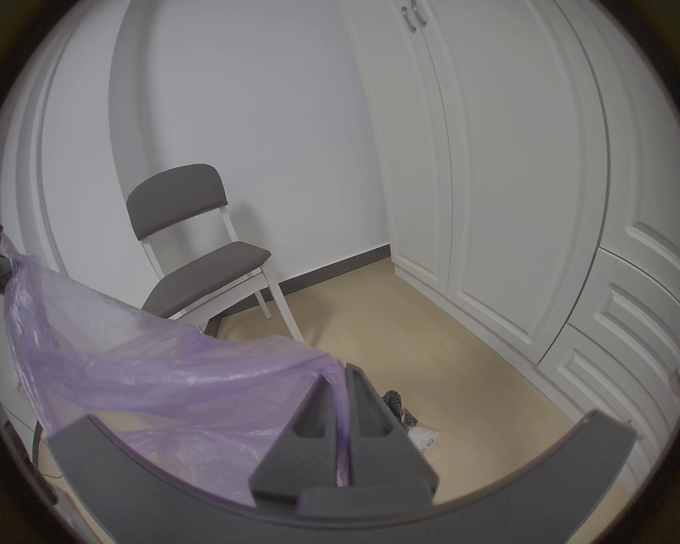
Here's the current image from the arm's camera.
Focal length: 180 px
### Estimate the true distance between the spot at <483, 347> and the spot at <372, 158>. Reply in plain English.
The spot at <483, 347> and the spot at <372, 158> are 40.9 in apart.

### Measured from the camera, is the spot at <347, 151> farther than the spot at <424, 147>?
yes

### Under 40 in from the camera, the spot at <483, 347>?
yes

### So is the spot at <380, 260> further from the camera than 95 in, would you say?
no

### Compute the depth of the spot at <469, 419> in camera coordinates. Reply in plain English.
Seen from the camera, the spot at <469, 419> lies at a depth of 13.3 in.

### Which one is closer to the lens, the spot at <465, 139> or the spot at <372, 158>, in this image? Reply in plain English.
Comparing the spot at <465, 139> and the spot at <372, 158>, the smaller distance from the camera belongs to the spot at <465, 139>.

